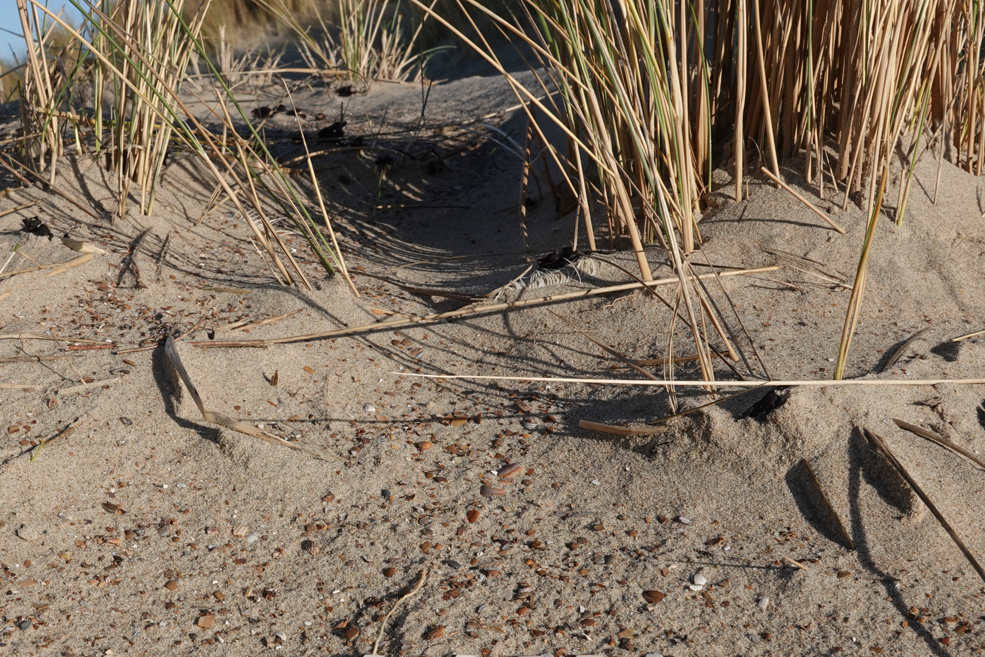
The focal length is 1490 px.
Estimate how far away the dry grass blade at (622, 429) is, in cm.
122.0
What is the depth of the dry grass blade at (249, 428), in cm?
128.7
